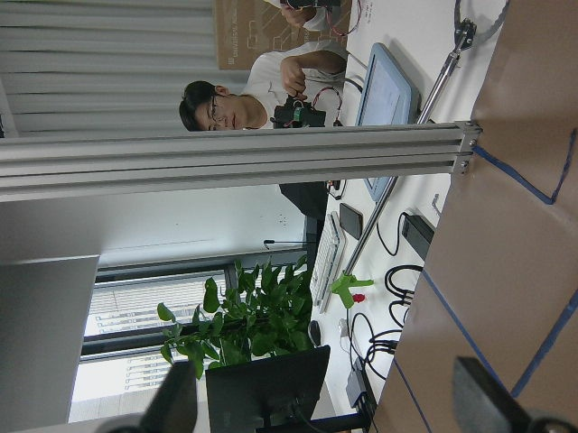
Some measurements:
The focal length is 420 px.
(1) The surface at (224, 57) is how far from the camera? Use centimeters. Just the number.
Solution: 274.6
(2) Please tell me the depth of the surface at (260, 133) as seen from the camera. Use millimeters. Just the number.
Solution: 481
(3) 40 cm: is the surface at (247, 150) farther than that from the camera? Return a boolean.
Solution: true
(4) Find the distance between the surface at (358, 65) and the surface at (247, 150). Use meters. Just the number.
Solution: 0.715
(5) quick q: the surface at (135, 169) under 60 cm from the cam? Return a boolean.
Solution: true
